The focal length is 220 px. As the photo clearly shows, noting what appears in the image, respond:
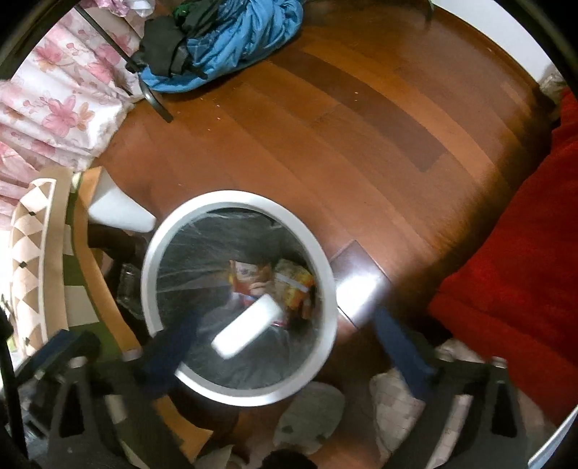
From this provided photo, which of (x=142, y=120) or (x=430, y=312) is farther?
(x=142, y=120)

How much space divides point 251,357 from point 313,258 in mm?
202

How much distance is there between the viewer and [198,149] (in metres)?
0.575

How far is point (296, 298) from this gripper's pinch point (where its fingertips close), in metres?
0.233

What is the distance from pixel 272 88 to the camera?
1.809ft

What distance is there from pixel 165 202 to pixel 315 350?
583 millimetres

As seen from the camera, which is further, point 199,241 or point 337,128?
point 337,128

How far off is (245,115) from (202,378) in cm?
62.8

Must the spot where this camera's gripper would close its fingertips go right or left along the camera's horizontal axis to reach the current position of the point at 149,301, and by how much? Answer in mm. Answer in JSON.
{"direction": "left", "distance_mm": 182}

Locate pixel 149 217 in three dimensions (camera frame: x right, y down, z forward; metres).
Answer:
(-0.362, -0.068, 0.501)

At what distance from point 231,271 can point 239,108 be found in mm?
479

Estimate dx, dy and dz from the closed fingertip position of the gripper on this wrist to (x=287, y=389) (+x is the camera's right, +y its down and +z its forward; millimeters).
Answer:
(-3, 114, 65)

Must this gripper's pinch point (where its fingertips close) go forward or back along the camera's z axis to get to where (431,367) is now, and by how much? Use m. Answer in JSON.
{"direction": "back", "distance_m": 0.065}

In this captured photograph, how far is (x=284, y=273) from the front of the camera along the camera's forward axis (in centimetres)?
37.4

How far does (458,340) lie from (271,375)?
25.2cm

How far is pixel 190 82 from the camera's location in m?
0.512

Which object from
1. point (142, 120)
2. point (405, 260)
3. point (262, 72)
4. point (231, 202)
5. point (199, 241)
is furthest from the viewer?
point (142, 120)

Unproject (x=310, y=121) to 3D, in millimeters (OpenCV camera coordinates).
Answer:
(56, -314, 513)

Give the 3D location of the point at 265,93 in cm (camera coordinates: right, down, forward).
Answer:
(-6.9, -44.5, 55.4)

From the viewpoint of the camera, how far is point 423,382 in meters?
0.064

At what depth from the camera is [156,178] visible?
599 millimetres

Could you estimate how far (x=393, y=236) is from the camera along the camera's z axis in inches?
17.45

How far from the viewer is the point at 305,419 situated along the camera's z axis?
362mm

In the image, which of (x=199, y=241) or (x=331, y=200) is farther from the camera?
(x=331, y=200)

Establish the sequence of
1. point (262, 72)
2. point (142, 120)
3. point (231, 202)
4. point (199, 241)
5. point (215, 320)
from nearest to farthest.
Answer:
point (231, 202)
point (199, 241)
point (215, 320)
point (262, 72)
point (142, 120)

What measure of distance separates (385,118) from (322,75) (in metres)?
0.237

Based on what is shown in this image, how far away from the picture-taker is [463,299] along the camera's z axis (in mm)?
253
